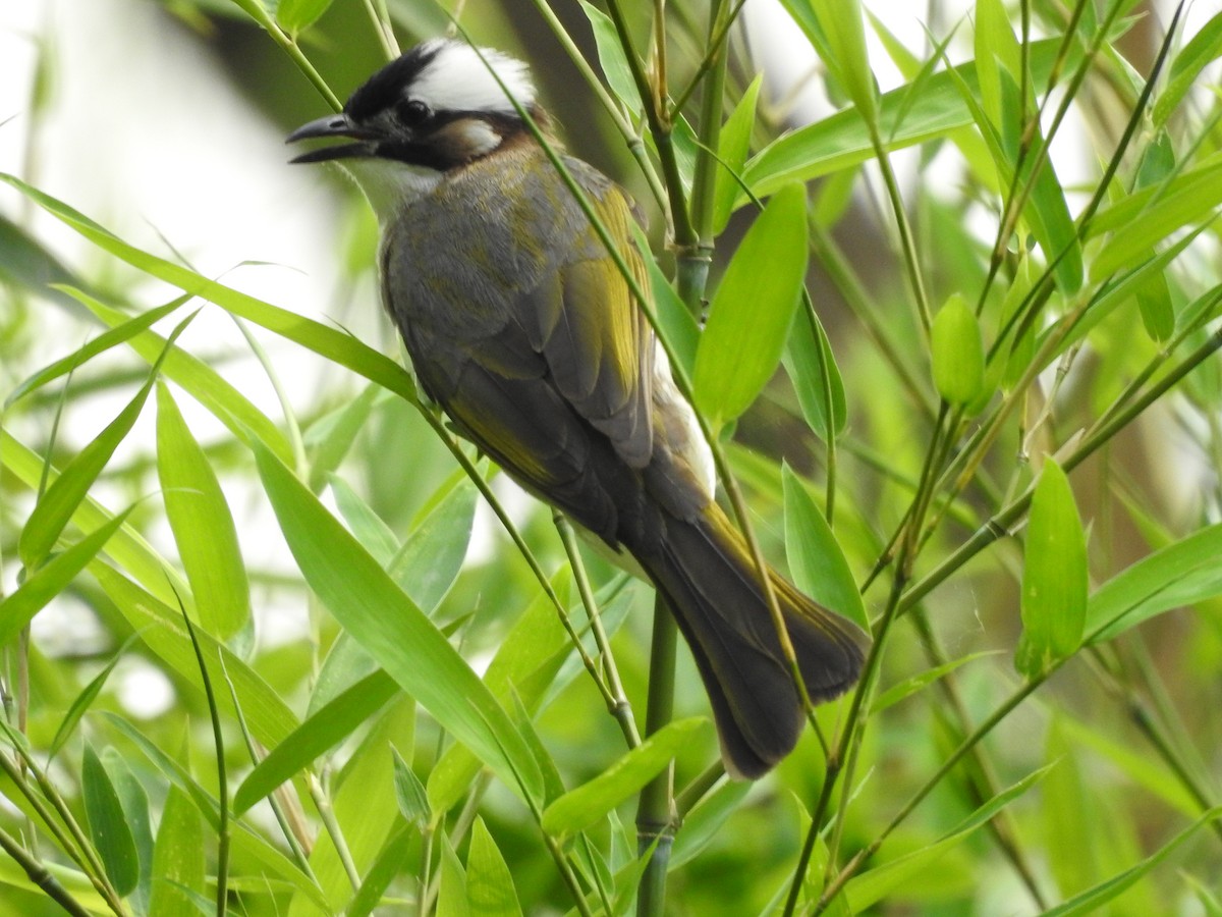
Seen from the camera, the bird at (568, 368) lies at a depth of 61 cm.
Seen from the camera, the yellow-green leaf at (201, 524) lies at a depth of 49 cm.
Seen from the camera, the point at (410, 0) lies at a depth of 65 cm.
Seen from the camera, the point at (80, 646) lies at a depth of 72 cm.
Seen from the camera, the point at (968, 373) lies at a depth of 40 cm.
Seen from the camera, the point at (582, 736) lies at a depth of 69 cm.
